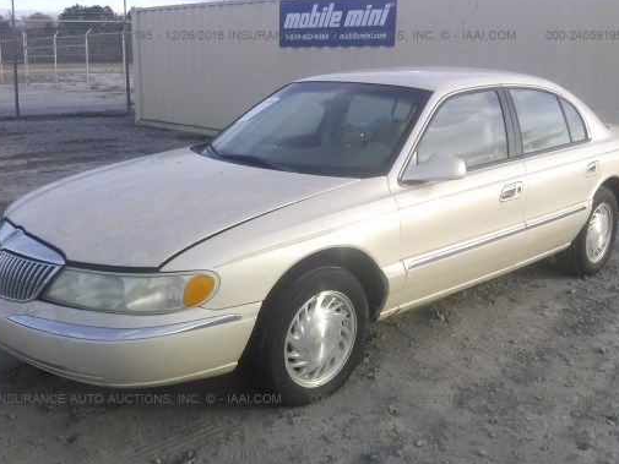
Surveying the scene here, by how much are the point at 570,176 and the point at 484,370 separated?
5.85 feet

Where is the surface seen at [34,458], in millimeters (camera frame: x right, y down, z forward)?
(-1183, 977, 3095)

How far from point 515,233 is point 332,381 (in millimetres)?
1731

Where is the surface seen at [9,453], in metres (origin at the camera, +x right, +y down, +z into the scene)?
(-1.31, 0.96, 3.12)

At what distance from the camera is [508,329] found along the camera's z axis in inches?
185

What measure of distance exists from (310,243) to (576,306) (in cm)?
261

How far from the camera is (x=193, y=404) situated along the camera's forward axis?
3.61 meters

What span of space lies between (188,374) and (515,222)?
2504mm

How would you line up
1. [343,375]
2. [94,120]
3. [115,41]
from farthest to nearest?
[115,41], [94,120], [343,375]

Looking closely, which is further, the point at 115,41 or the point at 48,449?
the point at 115,41

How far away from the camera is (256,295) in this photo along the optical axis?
10.7 ft

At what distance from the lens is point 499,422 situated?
3512 mm

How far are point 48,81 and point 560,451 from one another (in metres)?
33.7

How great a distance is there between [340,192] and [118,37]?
3049 centimetres

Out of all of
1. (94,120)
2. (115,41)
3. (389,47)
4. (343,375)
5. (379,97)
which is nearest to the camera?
(343,375)

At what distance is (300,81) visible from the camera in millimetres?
5156

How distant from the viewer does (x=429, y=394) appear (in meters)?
3.79

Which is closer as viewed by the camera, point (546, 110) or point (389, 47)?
point (546, 110)

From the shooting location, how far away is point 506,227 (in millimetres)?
4618

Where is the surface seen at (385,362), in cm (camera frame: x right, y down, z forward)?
(44, 75, 415)

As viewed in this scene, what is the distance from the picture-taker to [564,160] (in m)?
5.12

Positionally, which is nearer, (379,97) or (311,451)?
(311,451)

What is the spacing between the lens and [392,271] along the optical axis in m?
3.86
